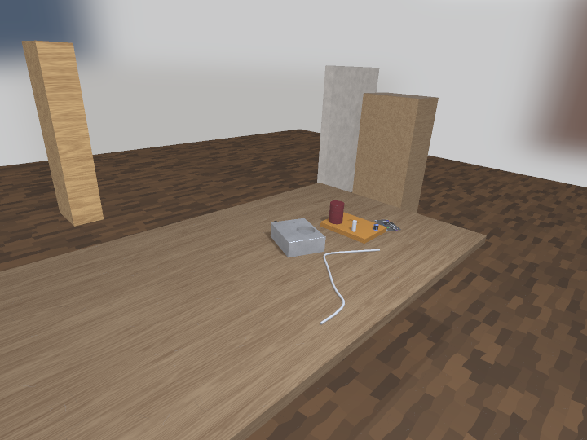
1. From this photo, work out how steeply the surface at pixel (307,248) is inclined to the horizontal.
90°
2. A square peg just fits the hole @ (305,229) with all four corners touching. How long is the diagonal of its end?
5.4cm
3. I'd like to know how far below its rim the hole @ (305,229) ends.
1.2cm
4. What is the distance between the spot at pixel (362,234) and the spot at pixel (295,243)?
23.6cm
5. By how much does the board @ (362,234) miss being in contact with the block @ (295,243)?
7.0cm
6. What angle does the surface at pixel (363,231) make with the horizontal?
0°
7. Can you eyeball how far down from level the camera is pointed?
23°
